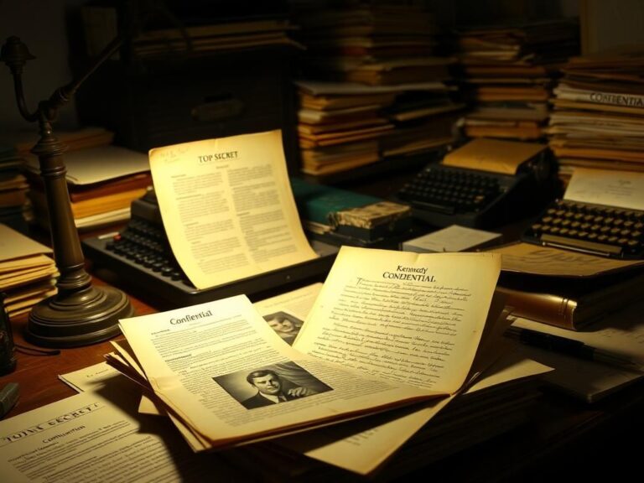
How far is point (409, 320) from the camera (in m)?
1.005
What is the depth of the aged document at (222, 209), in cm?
131.5
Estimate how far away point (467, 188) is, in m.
1.652
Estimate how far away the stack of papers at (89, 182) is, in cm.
165.7
